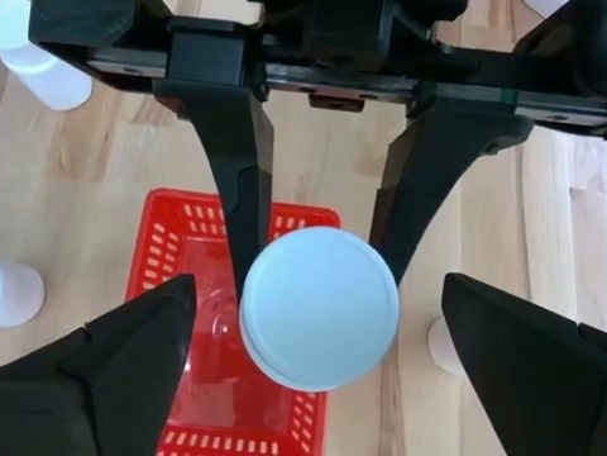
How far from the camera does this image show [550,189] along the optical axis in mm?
325

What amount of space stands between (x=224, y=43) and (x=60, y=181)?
0.228 metres

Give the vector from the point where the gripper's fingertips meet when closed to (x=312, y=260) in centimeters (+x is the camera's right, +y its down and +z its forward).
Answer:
(-0.5, -1.1, -1.5)

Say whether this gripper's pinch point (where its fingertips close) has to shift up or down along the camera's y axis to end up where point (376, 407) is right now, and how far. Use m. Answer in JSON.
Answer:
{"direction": "down", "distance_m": 0.100}

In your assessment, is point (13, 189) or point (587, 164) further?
point (587, 164)

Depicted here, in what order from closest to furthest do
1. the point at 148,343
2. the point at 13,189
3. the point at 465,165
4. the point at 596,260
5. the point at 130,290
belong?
the point at 148,343 < the point at 465,165 < the point at 130,290 < the point at 13,189 < the point at 596,260

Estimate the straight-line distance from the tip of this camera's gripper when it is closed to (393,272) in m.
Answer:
0.029

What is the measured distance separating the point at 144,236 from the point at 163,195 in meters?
0.025

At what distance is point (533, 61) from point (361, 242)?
8.0 centimetres

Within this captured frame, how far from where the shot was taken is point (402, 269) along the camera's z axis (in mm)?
129

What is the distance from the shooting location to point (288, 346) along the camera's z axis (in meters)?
0.088

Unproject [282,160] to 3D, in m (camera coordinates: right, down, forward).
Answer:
(-0.016, -0.051, 0.308)

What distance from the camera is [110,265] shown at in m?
0.277

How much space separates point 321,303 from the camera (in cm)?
9.1

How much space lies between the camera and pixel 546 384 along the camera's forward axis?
0.240 ft

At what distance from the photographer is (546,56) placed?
0.392 feet

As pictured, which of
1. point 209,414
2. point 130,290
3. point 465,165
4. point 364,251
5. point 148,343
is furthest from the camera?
point 209,414

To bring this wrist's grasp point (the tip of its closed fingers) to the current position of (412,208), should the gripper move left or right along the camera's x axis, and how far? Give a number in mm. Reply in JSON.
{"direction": "right", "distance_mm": 26}

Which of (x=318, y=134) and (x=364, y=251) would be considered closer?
(x=364, y=251)

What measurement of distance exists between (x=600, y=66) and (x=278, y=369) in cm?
10.6

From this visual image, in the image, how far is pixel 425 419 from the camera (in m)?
0.275

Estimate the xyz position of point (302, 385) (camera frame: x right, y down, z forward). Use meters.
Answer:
(0.000, 0.033, 0.087)

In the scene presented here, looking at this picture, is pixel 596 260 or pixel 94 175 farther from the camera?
pixel 596 260

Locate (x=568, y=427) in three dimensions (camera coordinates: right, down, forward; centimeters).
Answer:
(4.4, 3.3, 6.9)

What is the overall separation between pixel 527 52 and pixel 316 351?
0.370 feet

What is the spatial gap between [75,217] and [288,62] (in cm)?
22.2

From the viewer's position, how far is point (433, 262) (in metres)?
0.301
